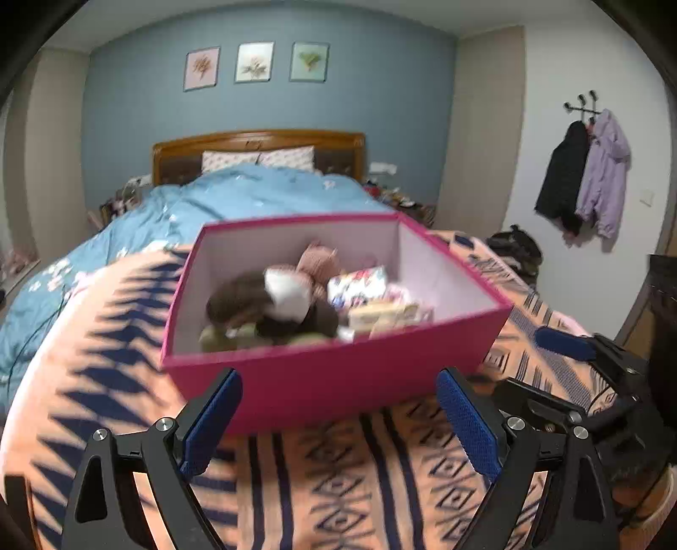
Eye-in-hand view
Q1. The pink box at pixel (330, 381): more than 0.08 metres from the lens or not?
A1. Yes.

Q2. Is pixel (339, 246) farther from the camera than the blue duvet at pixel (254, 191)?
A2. No.

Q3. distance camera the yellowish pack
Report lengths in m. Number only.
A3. 0.261

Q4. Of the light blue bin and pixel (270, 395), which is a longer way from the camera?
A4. Light blue bin not found.

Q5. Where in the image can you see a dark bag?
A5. (514, 250)

